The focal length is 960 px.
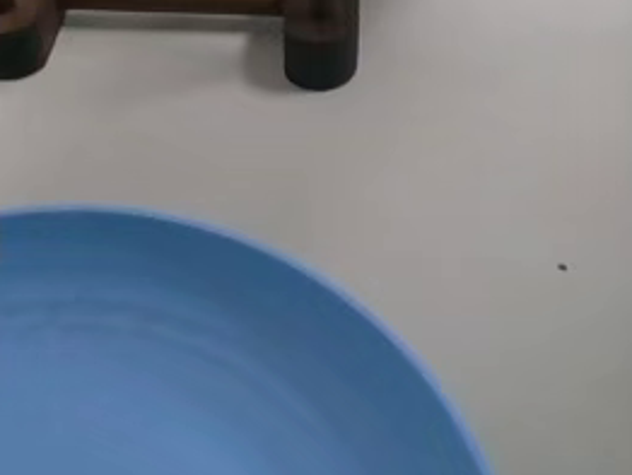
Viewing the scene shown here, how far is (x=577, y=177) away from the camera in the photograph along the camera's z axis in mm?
270

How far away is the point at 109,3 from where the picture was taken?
31.3 centimetres

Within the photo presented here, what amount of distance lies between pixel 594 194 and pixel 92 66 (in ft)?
0.522

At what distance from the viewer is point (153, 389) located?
0.218 m

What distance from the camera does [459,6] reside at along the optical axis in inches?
12.66

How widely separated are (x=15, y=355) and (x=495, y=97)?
0.522ft

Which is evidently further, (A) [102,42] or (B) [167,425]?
(A) [102,42]

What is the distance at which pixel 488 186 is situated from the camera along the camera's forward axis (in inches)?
10.53

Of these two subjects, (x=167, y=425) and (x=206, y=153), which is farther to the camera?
(x=206, y=153)

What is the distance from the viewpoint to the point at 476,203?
263mm

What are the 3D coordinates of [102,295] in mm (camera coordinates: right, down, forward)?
(-52, 14, 229)

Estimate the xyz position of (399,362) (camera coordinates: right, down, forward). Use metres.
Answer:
(0.017, 0.026, 0.200)

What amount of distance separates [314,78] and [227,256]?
0.092m

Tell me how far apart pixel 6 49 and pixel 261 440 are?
0.521ft

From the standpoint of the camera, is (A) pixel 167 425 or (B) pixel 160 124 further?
(B) pixel 160 124

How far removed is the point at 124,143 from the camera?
0.280 m

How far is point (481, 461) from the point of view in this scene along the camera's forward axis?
0.186 m

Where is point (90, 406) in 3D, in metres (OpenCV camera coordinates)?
(-0.051, 0.038, 0.217)

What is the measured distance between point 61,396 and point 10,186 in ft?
0.256

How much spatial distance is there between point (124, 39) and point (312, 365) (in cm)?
15.3

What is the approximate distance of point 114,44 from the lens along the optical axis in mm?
312
